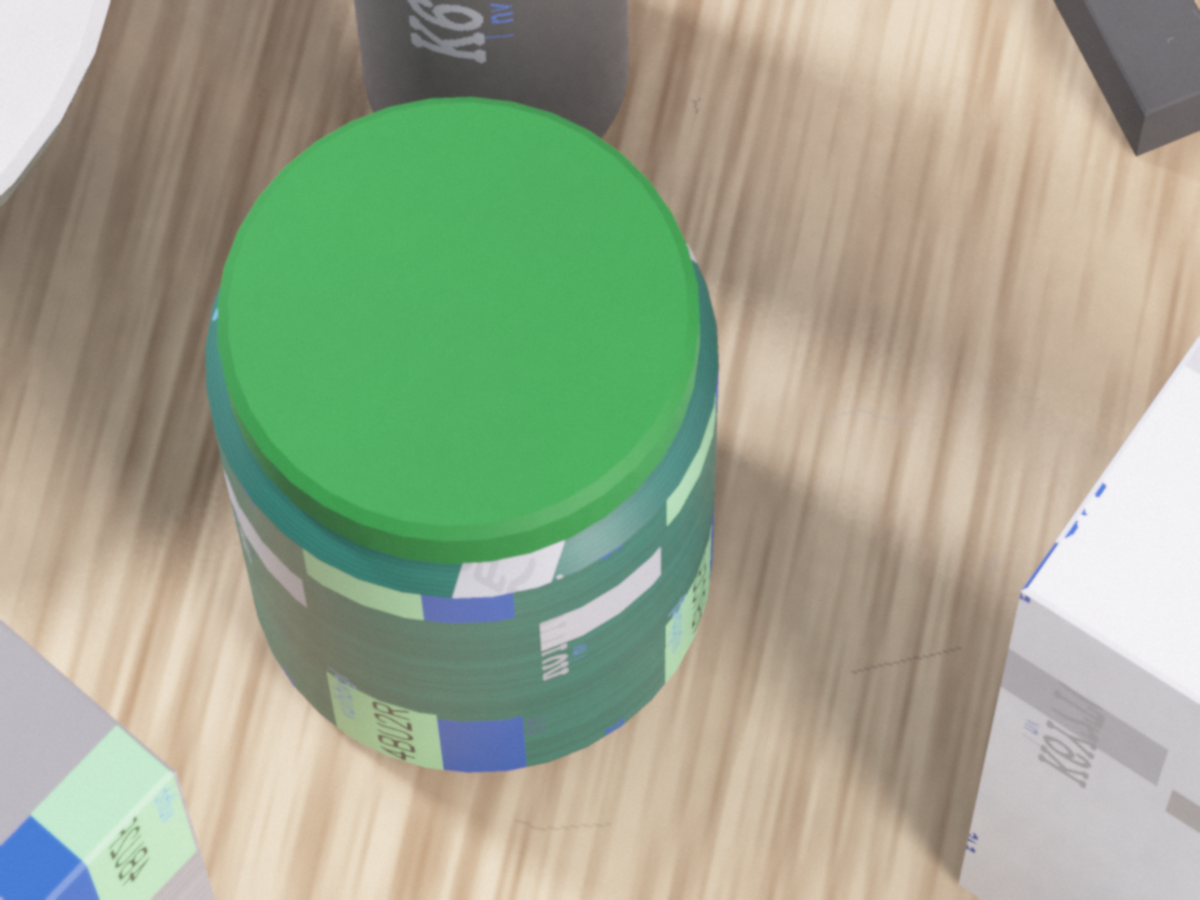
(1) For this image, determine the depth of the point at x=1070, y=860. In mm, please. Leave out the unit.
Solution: 840
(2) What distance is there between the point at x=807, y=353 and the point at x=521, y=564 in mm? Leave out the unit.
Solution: 145
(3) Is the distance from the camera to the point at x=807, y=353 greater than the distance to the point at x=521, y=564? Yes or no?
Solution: yes
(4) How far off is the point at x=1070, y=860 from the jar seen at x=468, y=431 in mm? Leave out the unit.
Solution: 136
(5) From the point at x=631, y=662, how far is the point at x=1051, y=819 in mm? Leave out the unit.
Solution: 88
